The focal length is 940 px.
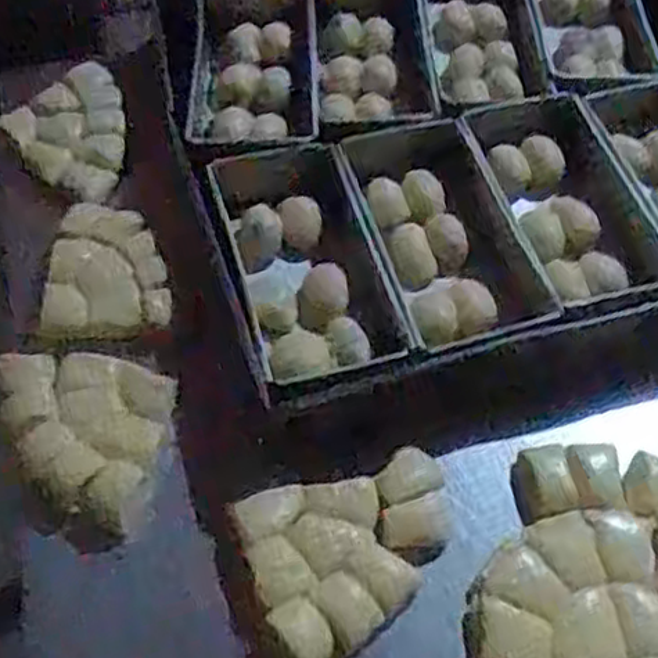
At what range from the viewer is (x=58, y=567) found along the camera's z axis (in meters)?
0.56

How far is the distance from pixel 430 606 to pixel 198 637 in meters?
0.13

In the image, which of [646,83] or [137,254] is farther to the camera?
[646,83]

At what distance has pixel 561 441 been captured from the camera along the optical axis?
1.971 feet

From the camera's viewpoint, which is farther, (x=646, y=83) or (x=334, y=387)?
(x=646, y=83)

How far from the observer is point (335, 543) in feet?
1.82

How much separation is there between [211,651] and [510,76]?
49.6cm

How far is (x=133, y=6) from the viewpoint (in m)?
0.74

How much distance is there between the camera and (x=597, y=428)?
23.88 inches

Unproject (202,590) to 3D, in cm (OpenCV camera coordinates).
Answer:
(-7.2, 15.0, 55.8)

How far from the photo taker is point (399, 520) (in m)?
0.57

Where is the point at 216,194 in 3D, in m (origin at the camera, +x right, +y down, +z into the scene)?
(-0.082, -0.099, 0.684)

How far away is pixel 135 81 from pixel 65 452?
1.038ft

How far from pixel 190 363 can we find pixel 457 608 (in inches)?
8.93

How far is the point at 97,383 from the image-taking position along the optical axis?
2.023 ft

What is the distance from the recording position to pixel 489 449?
0.60 m

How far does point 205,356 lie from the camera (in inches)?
24.61

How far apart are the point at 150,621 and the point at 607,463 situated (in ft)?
0.96

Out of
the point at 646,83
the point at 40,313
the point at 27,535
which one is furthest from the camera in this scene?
the point at 646,83

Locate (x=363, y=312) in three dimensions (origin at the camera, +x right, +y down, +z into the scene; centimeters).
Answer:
(2.4, -1.2, 65.6)

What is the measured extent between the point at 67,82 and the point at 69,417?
289 mm

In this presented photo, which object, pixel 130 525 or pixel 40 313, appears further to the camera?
pixel 40 313

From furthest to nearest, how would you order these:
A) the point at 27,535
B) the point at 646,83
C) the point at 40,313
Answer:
the point at 646,83 → the point at 40,313 → the point at 27,535
